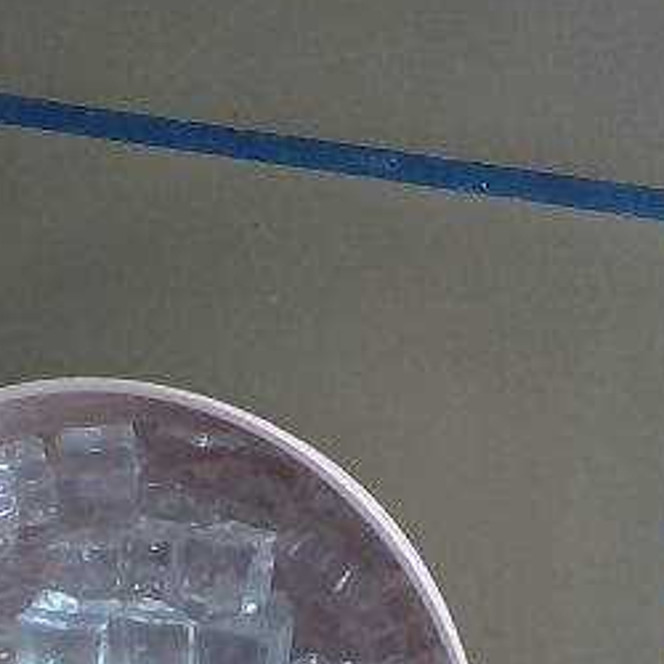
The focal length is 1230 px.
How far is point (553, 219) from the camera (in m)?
0.395
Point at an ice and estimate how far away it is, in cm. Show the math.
Position in the image: (59, 633)
Opposite edges: (18, 639), (102, 647)
Span in the image = sqrt((102 - 18)^2 + (647 - 639)^2) = 84 px
Real span ≈ 2.4 cm
Distance from the camera = focal length * real span / span in the image = 1230 * 2.4 / 84 = 35.1 cm
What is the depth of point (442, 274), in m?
0.397
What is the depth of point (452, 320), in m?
0.396
